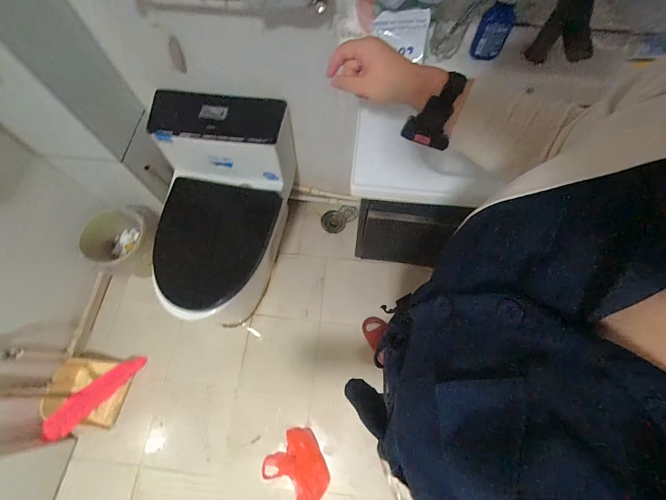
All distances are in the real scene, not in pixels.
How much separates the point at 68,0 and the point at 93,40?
11.0cm

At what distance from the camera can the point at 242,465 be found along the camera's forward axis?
111.7 centimetres

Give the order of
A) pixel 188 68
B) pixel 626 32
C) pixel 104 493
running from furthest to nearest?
pixel 104 493 → pixel 188 68 → pixel 626 32

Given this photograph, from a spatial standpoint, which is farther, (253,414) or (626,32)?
(253,414)

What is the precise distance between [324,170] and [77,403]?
1276 millimetres

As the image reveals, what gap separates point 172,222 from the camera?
3.301 ft

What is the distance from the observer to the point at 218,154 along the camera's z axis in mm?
1007

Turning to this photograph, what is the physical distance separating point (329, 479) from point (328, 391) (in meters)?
0.282

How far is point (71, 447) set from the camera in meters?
1.103

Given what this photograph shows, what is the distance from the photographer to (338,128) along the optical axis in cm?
118.9

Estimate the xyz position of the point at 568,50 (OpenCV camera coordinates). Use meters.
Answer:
(0.511, -0.434, 0.674)

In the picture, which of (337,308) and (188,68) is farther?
(337,308)

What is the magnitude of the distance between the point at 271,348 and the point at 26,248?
0.927 meters

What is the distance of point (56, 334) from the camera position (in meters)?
1.119

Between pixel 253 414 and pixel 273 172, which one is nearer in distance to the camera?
pixel 273 172

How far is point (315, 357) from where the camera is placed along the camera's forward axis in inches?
49.60

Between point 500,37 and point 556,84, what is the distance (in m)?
0.179

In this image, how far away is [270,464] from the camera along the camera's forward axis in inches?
43.76

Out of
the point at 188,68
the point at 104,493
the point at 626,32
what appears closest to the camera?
the point at 626,32

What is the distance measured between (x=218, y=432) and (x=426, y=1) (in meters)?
1.430

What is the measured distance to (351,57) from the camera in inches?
16.47

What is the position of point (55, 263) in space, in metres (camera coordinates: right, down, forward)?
(-1.023, 0.049, 1.138)

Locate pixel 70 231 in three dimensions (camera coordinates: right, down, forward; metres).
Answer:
(-0.985, -0.070, 1.161)
